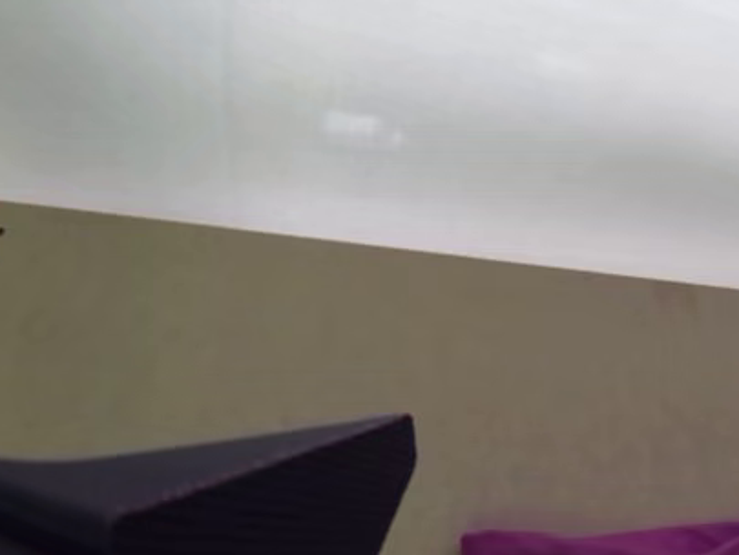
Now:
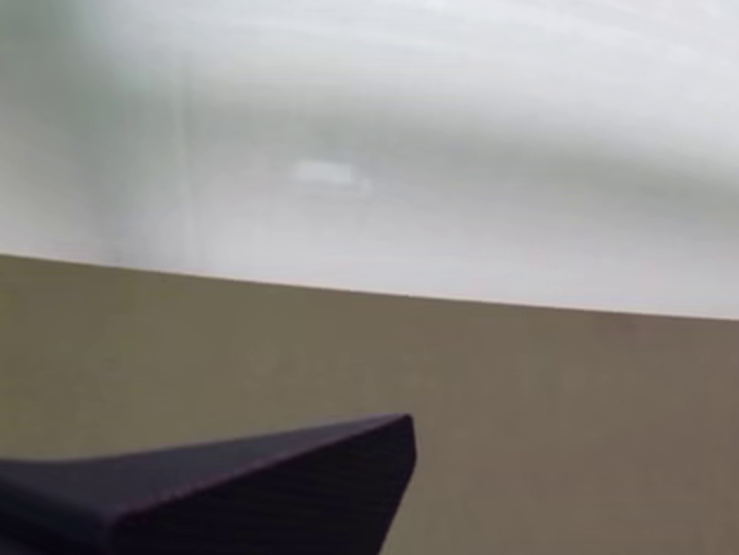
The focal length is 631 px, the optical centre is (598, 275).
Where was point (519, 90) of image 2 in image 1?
[583, 41]
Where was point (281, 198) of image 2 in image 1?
[316, 149]
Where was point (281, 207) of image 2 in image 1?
[316, 159]
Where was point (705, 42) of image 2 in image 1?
out of view
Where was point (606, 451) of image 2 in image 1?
[655, 432]
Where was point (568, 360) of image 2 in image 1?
[618, 333]
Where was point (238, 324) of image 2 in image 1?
[265, 284]
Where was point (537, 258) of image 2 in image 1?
[587, 222]
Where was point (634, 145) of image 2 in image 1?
[700, 107]
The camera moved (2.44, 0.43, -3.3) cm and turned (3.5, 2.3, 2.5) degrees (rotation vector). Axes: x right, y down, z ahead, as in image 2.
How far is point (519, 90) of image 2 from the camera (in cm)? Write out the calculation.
In image 1: (583, 41)
Lens distortion: too large to triangulate
Depth by eye: about 42.6 cm
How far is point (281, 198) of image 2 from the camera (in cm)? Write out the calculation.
In image 1: (316, 149)
Lens distortion: too large to triangulate
Depth by eye: about 45.5 cm
